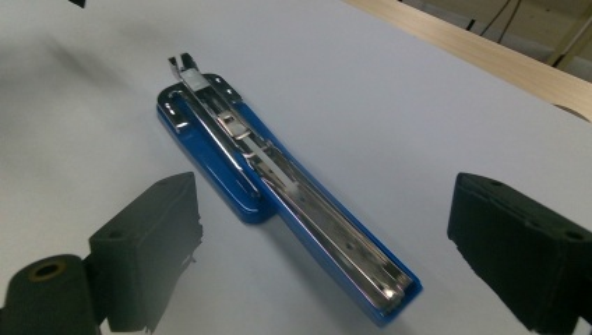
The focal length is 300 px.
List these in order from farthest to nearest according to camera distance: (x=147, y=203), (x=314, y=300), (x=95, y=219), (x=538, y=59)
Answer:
(x=538, y=59) > (x=95, y=219) > (x=314, y=300) > (x=147, y=203)

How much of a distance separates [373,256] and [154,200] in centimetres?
9.2

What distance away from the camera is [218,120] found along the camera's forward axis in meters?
0.191

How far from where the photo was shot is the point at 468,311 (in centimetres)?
15.1

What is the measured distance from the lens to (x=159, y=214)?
2.84 inches

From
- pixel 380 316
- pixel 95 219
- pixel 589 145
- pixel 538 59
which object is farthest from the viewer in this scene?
pixel 538 59

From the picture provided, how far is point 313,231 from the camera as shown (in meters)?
0.141

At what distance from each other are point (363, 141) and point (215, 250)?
126 millimetres

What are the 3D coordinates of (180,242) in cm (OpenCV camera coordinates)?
(-3.0, 2.0, 7.9)

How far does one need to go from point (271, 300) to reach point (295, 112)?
0.142 metres

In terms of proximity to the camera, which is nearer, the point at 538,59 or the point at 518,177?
the point at 518,177

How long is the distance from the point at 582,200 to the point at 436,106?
113 millimetres

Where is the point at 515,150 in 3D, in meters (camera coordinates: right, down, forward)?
(0.161, -0.012, 0.221)

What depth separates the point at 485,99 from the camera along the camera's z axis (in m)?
0.255

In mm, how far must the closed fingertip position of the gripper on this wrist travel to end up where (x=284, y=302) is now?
75

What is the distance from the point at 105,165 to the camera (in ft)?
0.669

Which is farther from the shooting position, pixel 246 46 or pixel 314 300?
pixel 246 46

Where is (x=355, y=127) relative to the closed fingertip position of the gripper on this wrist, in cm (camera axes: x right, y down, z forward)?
(3.7, -3.7, 11.9)

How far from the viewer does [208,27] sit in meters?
0.320

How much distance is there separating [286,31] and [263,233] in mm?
230

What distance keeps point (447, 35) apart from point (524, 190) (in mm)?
237

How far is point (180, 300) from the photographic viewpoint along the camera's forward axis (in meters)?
0.152

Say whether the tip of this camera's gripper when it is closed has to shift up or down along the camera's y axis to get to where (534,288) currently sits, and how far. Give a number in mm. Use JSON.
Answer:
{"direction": "down", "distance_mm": 20}

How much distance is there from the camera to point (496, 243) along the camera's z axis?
0.077m

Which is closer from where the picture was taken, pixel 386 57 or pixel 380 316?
pixel 380 316

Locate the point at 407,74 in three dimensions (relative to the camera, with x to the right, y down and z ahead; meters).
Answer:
(0.101, -0.084, 0.274)

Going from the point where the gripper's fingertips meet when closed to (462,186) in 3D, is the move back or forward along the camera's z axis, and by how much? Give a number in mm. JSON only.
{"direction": "back", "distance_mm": 25}
